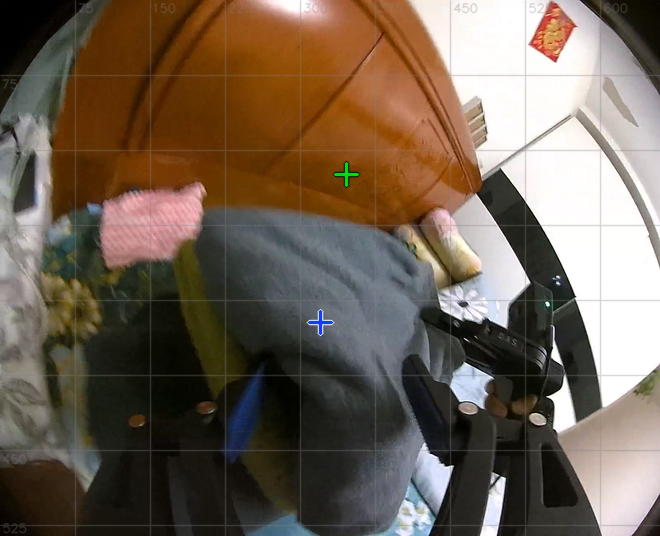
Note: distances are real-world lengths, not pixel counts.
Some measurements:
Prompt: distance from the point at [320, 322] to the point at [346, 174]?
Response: 58.7 cm.

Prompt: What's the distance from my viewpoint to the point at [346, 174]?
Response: 60.7 cm.

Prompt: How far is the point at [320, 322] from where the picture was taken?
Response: 10.9 cm.

